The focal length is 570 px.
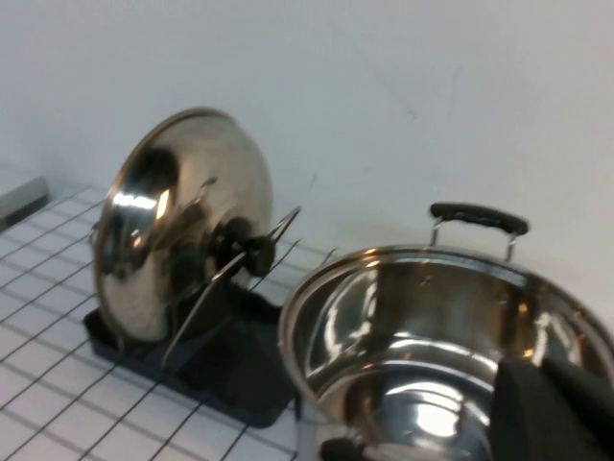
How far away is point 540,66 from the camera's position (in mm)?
527

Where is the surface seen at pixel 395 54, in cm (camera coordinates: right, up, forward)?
(9.4, 19.2, 57.9)

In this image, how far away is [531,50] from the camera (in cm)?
52.4

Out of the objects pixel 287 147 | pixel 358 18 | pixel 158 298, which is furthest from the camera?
pixel 287 147

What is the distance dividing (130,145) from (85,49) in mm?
134

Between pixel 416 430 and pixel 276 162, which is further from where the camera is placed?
pixel 276 162

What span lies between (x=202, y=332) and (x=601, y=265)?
0.41 metres

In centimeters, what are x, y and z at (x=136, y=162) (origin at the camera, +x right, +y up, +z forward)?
(-12.1, 6.1, 42.2)

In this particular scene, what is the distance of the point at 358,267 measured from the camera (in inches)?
19.09

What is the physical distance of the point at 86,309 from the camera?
641 millimetres

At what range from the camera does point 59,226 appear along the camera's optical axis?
0.80 meters

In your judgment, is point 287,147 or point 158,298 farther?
point 287,147

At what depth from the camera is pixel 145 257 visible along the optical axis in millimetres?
431

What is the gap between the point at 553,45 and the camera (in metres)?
0.51

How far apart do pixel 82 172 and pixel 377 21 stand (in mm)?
532

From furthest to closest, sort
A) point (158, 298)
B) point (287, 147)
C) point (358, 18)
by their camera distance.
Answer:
1. point (287, 147)
2. point (358, 18)
3. point (158, 298)

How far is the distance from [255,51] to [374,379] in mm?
382

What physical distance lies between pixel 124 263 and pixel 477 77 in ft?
1.21

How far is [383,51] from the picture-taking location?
1.915ft

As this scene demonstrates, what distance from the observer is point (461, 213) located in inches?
20.15

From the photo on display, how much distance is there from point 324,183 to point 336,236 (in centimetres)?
7.2

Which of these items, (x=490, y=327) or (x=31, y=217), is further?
(x=31, y=217)

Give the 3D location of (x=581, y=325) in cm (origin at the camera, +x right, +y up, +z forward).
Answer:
(20.7, -5.8, 43.0)
